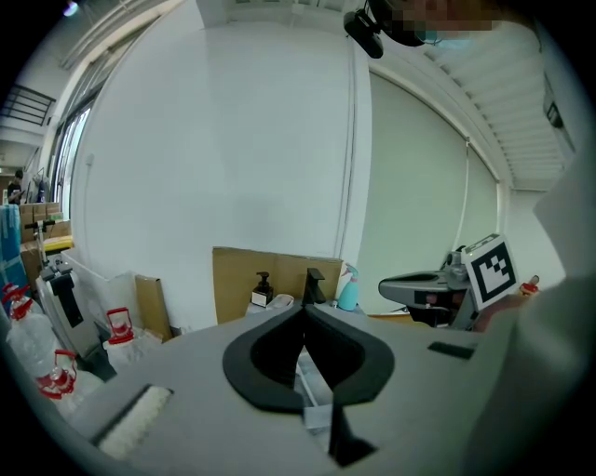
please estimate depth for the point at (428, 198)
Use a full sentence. The distance between the camera and the point at (428, 198) comes out to 36 inches.
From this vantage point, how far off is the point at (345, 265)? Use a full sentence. By my estimate, the point at (345, 265) is 24 inches from the camera.
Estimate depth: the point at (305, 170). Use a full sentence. The distance from the camera to the point at (305, 170) is 24 inches.
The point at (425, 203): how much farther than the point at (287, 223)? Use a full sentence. The difference in camera distance, the point at (425, 203) minus the point at (287, 223), is 11 inches.
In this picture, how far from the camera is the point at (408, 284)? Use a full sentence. Looking through the camera, the point at (408, 284) is about 6 inches away.
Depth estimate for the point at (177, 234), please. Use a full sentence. The point at (177, 234) has a depth from the camera of 22 inches.
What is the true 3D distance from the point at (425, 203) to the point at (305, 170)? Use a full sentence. The distance separating the point at (425, 203) and the point at (305, 170) is roughly 41 inches.
